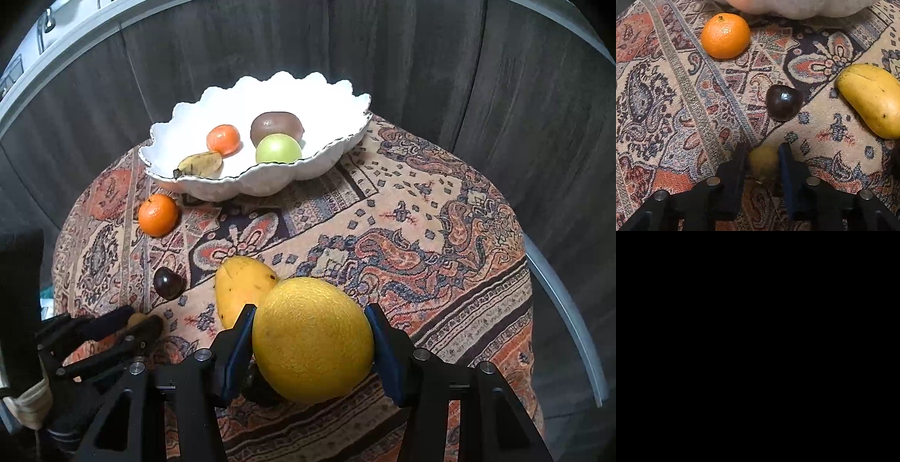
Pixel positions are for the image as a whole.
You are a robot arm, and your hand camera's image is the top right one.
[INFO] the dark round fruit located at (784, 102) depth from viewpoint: 4.9 inches.
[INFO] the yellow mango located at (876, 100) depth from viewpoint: 4.2 inches.
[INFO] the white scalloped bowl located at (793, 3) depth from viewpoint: 4.9 inches.
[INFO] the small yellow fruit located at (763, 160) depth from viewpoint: 4.4 inches.
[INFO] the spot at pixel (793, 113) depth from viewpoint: 5.0 inches.
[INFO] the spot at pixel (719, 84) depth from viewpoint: 6.0 inches.
